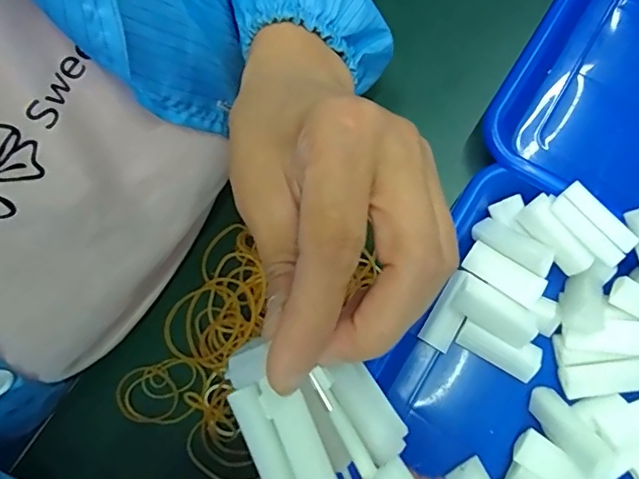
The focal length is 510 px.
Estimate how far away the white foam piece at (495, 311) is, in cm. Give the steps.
Endpoints: (459, 290), (535, 337)
Real span: about 5.0 cm
Span in the image = sqrt((535 - 459)^2 + (337 - 290)^2) = 89 px
Distance = focal length * real span / span in the image = 510 * 5.0 / 89 = 28.7 cm
